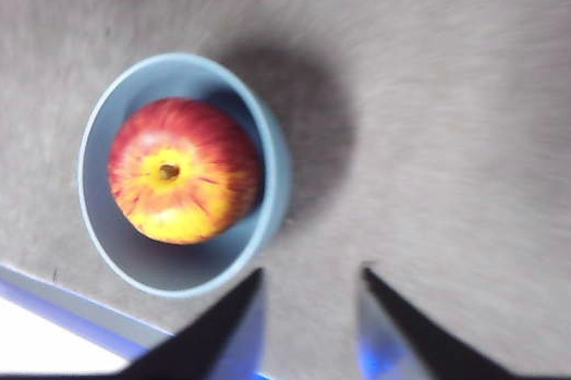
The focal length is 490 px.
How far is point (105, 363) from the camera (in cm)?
33.9
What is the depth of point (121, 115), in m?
0.272
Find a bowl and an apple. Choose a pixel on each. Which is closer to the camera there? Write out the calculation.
Bowl: at (171, 270), depth ≈ 26.6 cm
Apple: at (183, 163), depth ≈ 23.6 cm
Compare the depths: 23.6 < 26.6
Closer: apple
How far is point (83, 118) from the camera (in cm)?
34.5
